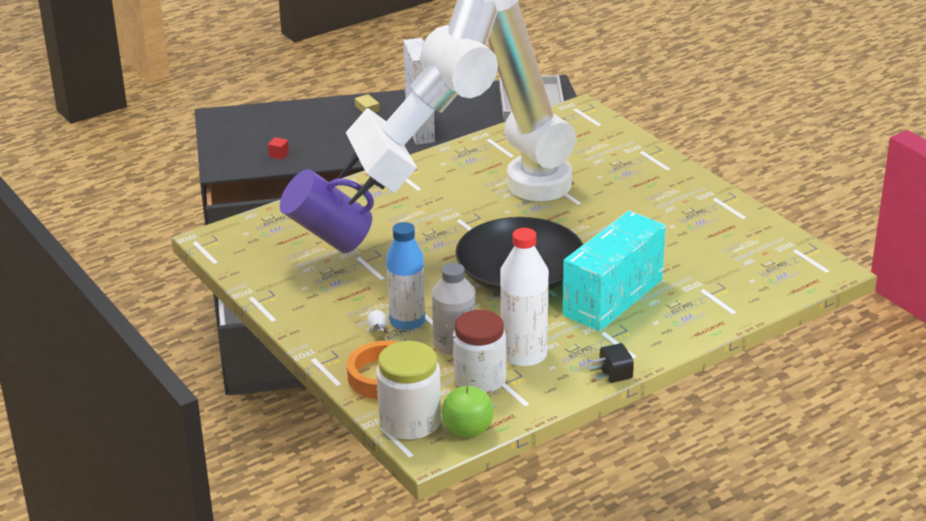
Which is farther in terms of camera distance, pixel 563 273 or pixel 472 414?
pixel 563 273

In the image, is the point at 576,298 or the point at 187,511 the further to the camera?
the point at 576,298

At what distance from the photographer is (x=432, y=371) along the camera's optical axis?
210.6 cm

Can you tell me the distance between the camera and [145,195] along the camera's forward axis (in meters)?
4.156

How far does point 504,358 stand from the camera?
2.212 metres

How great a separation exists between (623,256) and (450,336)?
0.864 feet

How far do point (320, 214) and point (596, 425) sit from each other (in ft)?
3.812

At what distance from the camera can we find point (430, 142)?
10.887 ft

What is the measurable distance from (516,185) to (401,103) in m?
0.890

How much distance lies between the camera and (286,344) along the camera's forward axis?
232.2cm

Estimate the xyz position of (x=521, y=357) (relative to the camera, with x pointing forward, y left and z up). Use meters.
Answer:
(2.264, -0.078, -0.129)

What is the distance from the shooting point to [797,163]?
4236 millimetres

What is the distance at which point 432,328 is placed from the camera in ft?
7.556

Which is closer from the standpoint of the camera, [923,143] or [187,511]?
[187,511]

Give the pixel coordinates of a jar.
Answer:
(409, 390)

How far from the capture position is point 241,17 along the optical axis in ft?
16.375

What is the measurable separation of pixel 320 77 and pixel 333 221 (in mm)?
2307

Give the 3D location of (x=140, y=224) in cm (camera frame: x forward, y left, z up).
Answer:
(404.5, 77.1, 8.6)
